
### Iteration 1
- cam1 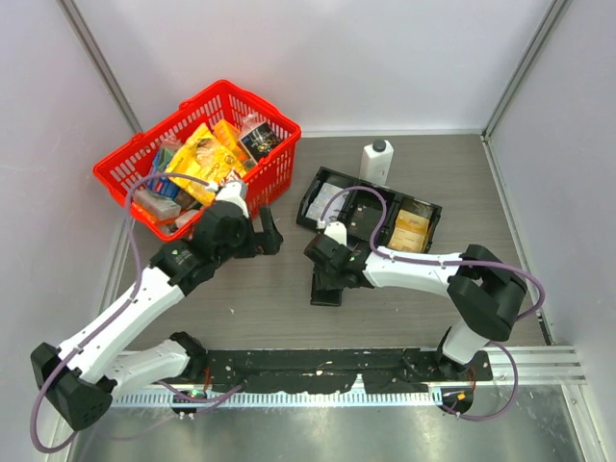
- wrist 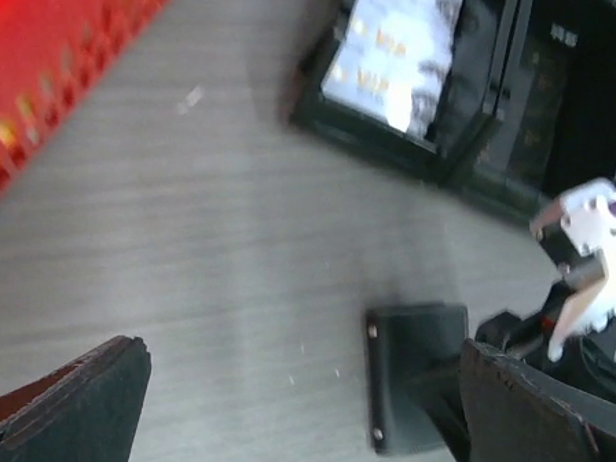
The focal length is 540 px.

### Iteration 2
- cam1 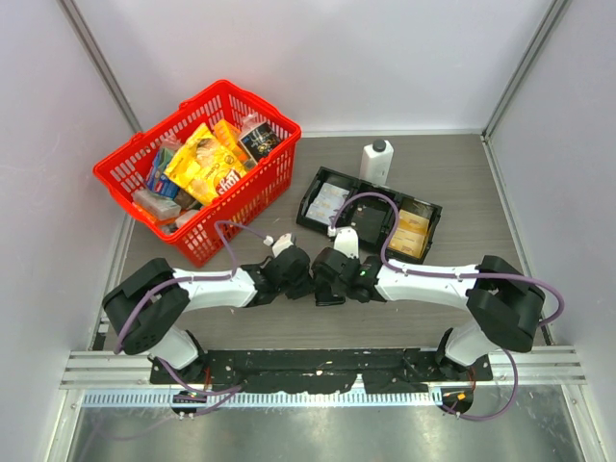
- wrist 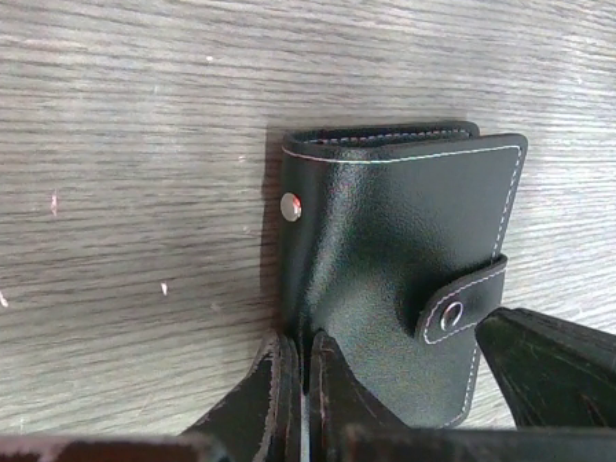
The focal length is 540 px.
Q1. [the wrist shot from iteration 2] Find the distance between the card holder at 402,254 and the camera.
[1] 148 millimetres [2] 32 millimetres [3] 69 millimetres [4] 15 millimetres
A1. 1

